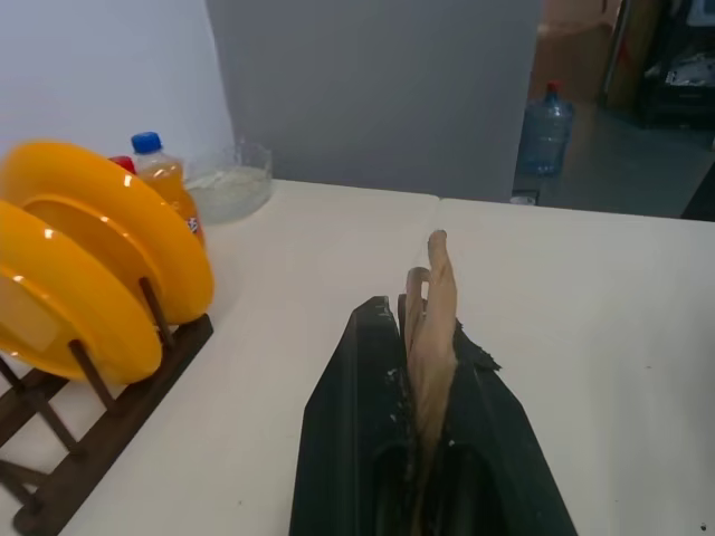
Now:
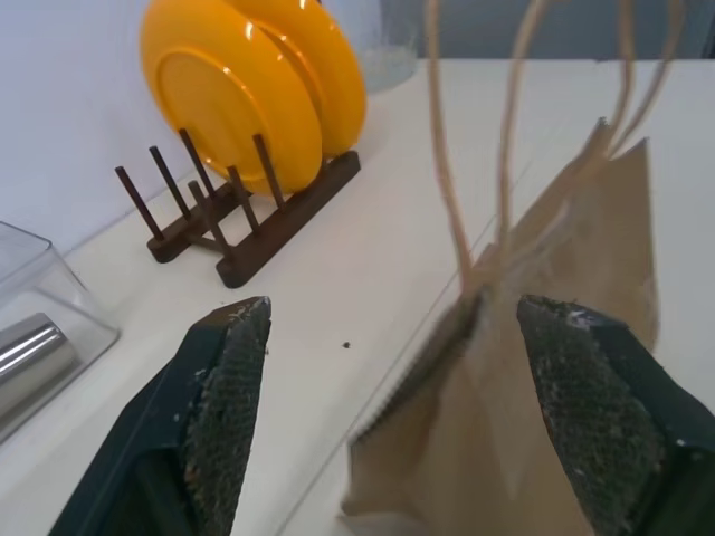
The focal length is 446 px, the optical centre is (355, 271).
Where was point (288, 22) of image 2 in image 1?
[111, 201]
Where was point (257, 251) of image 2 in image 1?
[79, 480]
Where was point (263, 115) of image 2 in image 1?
[78, 321]
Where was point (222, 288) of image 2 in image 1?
out of view
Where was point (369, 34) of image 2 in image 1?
[220, 149]
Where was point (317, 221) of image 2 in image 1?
[161, 416]
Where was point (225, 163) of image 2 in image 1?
[36, 351]
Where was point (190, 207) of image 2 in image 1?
out of view
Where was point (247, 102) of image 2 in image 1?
[56, 307]
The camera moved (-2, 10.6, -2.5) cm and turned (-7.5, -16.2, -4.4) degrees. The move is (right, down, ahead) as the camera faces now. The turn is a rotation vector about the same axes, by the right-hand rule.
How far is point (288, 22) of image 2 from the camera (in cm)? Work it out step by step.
Match in image 1: (111, 201)
Lens distortion: small
Without the rotation = (111, 201) rotated by (7.5, 16.2, 4.4) degrees = (259, 137)
Parallax in y = 137 - 22 = 115 px
Pixels from centre = 137 - 271 = -134 px
Depth = (focal length × move down - pixels from centre × move ahead) / parallax = (446 × 10.6 - (-134) × (-2.5)) / 115 = (4727.6 - 335) / 115 = 4392.6 / 115 = 38.2 cm
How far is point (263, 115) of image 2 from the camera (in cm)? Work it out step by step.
Match in image 1: (78, 321)
Lens distortion: small
Without the rotation = (78, 321) rotated by (7.5, 16.2, 4.4) degrees = (230, 245)
Parallax in y = 245 - 115 = 130 px
Pixels from centre = 245 - 271 = -26 px
Depth = (focal length × move down - pixels from centre × move ahead) / parallax = (446 × 10.6 - (-26) × (-2.5)) / 130 = (4727.6 - 65) / 130 = 4662.6 / 130 = 35.9 cm
